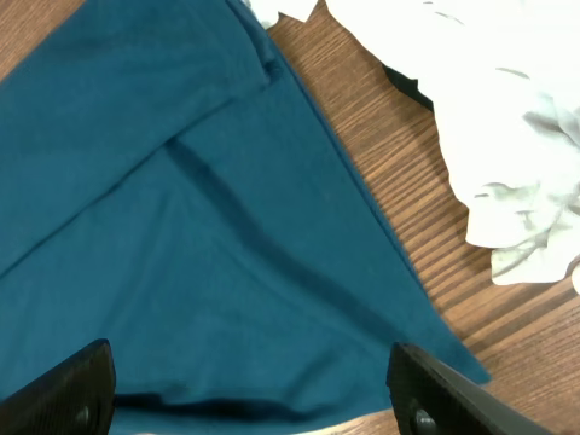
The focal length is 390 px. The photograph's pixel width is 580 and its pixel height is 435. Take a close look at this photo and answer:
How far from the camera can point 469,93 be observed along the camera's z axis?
226 mm

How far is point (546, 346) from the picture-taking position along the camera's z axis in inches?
10.64

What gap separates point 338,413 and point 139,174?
0.766 feet

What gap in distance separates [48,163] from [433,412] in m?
0.320

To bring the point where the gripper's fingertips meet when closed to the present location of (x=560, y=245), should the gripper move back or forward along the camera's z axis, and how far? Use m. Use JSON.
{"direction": "forward", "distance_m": 0.117}

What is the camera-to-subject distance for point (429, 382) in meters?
0.077

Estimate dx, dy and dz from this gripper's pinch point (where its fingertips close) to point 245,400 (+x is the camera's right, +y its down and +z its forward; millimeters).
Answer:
(-27, 109, 211)

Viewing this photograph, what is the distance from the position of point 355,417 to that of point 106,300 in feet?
0.703

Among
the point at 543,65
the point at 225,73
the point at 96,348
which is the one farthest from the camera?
the point at 225,73

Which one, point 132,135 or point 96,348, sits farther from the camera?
point 132,135

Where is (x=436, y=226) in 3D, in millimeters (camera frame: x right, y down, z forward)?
(96, 6, 266)

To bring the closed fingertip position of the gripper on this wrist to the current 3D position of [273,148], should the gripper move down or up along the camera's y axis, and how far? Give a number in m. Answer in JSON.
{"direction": "up", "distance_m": 0.082}

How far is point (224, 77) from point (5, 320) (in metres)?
0.286

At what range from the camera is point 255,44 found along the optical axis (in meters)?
0.255

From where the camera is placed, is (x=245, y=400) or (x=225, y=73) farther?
(x=245, y=400)

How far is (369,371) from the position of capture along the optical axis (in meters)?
0.288

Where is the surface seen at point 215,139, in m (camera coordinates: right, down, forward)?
(-0.053, -0.055, 0.273)

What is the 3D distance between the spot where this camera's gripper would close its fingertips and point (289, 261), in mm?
187

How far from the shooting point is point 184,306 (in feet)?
0.983

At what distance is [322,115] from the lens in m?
0.262

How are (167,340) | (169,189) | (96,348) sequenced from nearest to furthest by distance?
1. (96,348)
2. (169,189)
3. (167,340)

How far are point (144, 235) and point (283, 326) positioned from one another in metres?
0.126

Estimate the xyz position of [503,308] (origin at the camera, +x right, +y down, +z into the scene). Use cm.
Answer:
(14.0, 6.0, 27.0)

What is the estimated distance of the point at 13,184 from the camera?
30.4 cm

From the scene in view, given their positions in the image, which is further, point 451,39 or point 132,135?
point 132,135

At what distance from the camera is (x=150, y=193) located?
0.944 feet

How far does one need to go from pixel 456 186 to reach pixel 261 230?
5.13 inches
